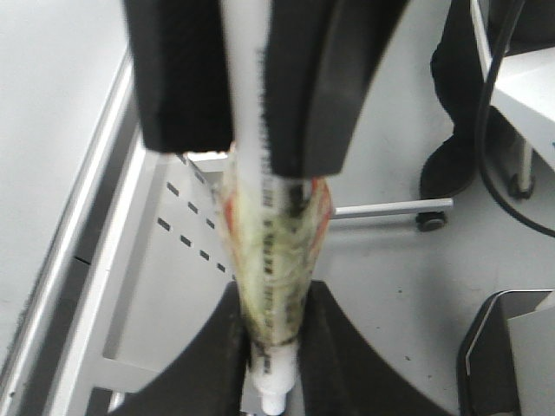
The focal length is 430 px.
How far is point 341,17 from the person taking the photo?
6.0 cm

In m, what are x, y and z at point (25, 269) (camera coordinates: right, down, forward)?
(-0.158, 0.049, 0.269)

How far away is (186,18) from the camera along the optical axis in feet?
0.207

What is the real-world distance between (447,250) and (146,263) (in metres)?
0.818

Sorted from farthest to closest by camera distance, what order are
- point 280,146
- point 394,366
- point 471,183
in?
1. point 471,183
2. point 394,366
3. point 280,146

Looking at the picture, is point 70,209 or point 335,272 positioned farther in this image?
point 335,272

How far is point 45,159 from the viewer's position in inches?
11.48

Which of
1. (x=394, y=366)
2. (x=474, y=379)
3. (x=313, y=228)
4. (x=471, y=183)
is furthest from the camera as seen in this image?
(x=471, y=183)

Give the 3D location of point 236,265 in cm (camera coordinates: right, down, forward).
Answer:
(-0.9, 1.6, 9.3)

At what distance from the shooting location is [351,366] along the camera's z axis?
75mm

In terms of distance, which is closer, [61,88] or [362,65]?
[362,65]

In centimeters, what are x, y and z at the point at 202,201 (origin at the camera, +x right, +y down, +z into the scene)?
(-8.7, 1.2, 49.2)

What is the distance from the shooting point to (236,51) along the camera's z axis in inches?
2.53

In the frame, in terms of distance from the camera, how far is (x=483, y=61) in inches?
13.40

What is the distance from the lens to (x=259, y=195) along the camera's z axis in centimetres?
7.7

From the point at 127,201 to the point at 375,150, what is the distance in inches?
38.32

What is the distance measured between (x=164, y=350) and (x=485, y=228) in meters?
0.856

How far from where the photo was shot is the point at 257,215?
80mm

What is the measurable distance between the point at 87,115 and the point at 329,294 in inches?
11.37

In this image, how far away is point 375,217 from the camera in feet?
3.672

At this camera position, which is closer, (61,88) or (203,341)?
(203,341)

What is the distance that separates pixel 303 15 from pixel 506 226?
108.6 cm

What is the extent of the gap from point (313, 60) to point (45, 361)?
30.1 centimetres
